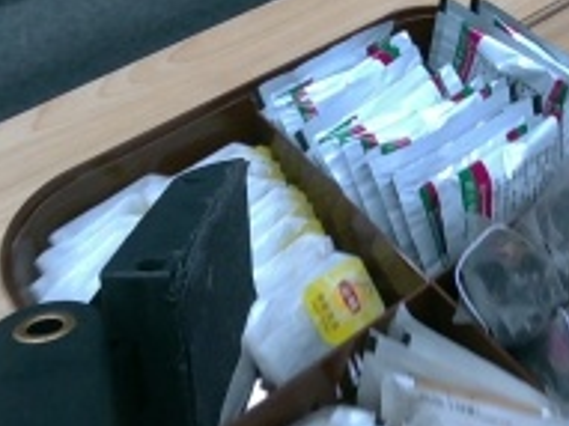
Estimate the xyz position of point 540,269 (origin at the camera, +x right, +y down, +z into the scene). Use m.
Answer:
(0.091, 0.020, 0.220)

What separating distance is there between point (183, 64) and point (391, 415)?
26.8 centimetres

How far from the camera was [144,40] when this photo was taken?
1.432 metres

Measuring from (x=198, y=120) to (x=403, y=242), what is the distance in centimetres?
10.6

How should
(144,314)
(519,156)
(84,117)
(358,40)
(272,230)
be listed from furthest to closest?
(84,117)
(358,40)
(272,230)
(519,156)
(144,314)

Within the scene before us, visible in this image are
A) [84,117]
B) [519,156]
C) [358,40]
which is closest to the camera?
[519,156]

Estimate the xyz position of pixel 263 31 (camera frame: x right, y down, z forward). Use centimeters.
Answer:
(-1.2, -11.7, 42.5)

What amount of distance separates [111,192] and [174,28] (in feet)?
4.037

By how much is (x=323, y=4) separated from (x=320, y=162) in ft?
0.642

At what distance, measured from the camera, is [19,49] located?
1.445m

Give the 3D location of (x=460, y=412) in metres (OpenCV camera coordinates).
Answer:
(0.058, 0.066, 0.205)

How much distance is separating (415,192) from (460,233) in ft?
0.082

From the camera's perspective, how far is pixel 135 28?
1457 mm

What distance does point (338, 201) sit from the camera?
274 mm

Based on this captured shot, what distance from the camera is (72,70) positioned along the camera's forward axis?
1.387 meters

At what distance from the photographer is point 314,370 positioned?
0.223m

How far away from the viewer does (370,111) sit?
295 mm

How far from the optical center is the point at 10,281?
0.245 metres

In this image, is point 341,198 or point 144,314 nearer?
point 144,314

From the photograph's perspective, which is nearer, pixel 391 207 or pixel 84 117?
pixel 391 207

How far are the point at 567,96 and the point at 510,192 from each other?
5.3 centimetres

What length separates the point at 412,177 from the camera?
10.23 inches

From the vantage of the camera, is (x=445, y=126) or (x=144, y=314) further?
(x=445, y=126)
